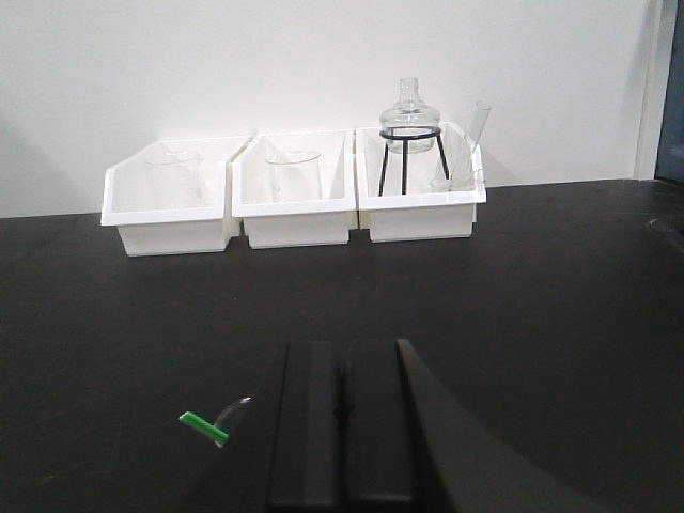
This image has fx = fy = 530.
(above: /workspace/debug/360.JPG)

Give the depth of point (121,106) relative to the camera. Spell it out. Eighty-three centimetres.
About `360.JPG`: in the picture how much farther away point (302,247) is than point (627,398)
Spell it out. Thirty centimetres.
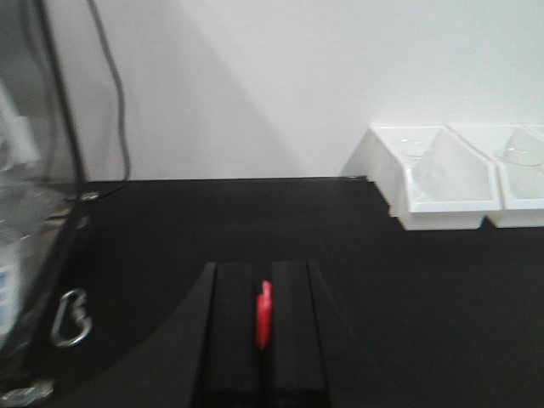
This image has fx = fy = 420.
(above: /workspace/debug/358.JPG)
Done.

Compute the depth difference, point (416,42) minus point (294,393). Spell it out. Seventy centimetres.
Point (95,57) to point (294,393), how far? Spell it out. Seventy-eight centimetres.
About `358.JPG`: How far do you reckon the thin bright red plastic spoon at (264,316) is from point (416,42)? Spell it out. Seventy-nine centimetres.
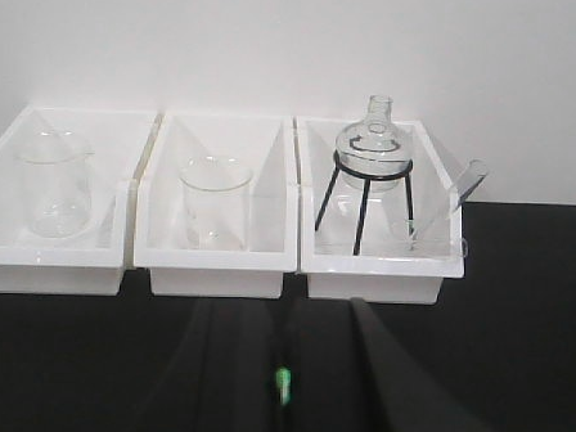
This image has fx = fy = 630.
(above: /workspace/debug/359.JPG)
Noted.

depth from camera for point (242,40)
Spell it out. Seventy-one centimetres.
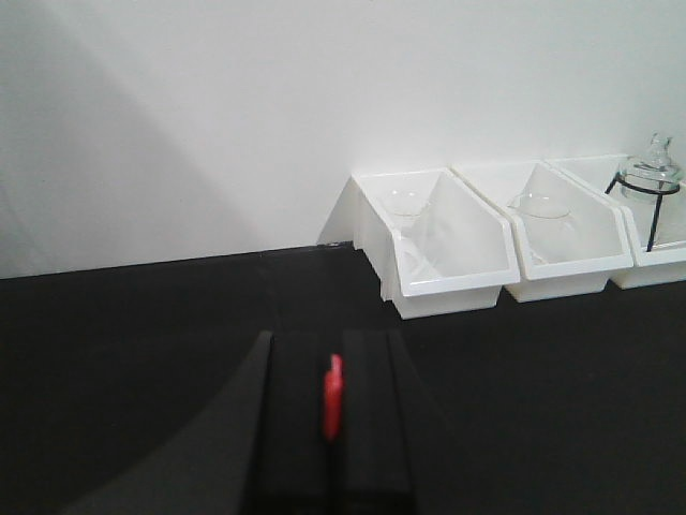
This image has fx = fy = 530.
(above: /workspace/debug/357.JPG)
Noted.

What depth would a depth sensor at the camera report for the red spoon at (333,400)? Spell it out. Nine centimetres.
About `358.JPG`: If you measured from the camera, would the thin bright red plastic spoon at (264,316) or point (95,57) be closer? The thin bright red plastic spoon at (264,316).
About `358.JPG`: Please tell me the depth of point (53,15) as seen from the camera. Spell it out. Seventy-one centimetres.
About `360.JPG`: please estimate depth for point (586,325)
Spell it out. Forty-six centimetres.
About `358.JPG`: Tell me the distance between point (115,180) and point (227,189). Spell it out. Twenty-three centimetres.
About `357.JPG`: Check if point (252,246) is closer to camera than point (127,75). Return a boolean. False
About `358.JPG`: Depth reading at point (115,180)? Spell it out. Eighty-six centimetres.
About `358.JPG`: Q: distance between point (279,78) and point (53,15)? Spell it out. Forty centimetres.
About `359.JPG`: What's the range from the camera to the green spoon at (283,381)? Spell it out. Nine centimetres.
